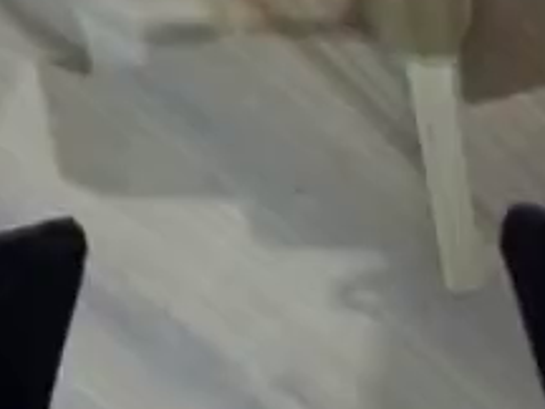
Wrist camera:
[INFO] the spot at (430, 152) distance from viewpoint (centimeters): 24
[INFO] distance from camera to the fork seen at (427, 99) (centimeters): 23
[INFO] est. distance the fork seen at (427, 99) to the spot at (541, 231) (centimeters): 7
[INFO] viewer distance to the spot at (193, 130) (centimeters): 25
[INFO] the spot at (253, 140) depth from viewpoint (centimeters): 25
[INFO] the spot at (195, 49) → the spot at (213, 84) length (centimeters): 1
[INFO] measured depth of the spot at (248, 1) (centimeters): 22
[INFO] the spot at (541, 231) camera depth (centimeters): 17
